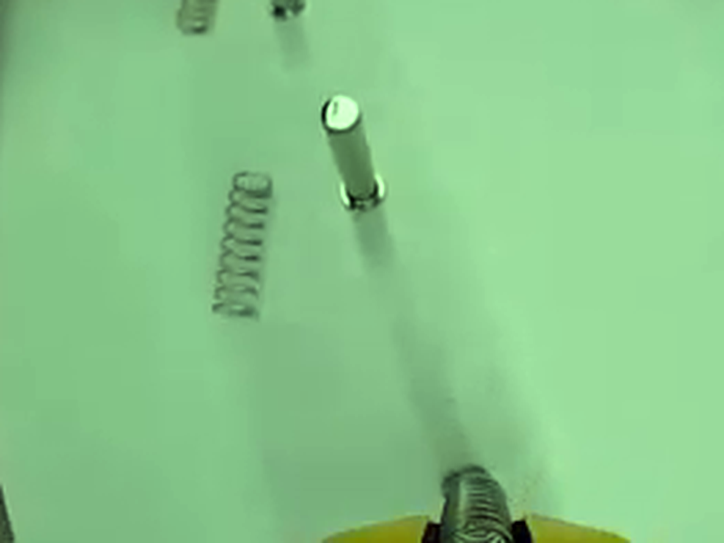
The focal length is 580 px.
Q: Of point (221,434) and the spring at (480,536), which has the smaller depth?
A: The spring at (480,536).
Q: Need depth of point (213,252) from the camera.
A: 219 millimeters.
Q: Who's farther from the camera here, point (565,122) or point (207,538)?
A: Point (565,122).
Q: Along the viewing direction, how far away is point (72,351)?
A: 215 millimeters.
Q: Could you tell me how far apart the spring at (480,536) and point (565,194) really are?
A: 141 millimeters.
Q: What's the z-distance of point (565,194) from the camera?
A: 209 millimeters.
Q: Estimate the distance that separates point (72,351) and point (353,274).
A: 120 millimeters.
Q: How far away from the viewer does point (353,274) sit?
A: 210 millimeters.
